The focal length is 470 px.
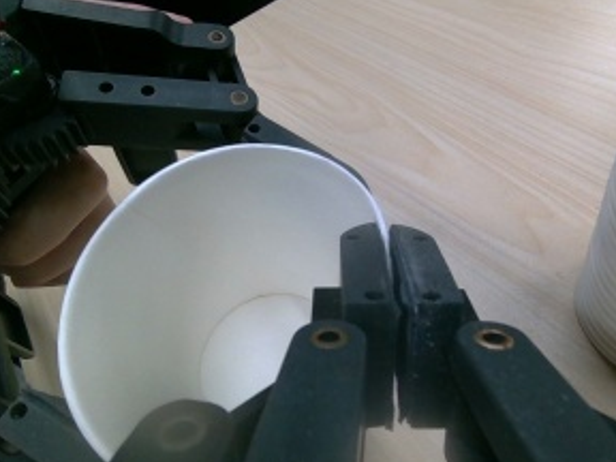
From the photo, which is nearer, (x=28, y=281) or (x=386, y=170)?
(x=28, y=281)

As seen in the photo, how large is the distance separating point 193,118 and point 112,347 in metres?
0.061

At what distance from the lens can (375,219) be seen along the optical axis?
0.318ft

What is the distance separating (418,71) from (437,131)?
6.8 centimetres

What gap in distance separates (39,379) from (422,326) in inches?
9.84

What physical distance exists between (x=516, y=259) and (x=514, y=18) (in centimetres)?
21.9

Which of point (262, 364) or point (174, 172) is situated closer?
point (174, 172)

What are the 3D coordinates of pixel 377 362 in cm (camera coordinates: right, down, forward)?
(1.1, 2.1, 7.5)

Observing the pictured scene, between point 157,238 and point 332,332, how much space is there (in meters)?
0.056

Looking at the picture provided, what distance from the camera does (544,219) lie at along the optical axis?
225 mm

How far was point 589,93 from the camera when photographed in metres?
0.269

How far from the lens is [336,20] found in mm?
408

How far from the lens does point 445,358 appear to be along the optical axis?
0.236 feet

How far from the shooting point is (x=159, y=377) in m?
0.108

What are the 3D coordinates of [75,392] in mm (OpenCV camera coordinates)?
(-41, 29, 85)

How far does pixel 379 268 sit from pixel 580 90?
0.262 meters

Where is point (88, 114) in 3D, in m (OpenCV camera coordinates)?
(-0.055, -0.029, 0.121)

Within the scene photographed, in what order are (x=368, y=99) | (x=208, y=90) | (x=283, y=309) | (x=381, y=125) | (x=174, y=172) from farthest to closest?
(x=368, y=99)
(x=381, y=125)
(x=283, y=309)
(x=208, y=90)
(x=174, y=172)

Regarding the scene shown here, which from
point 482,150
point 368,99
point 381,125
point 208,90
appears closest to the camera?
point 208,90

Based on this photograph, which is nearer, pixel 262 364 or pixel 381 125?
pixel 262 364

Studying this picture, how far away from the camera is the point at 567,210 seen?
224mm

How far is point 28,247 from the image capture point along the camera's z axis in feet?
0.474

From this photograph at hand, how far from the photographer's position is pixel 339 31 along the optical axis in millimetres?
395
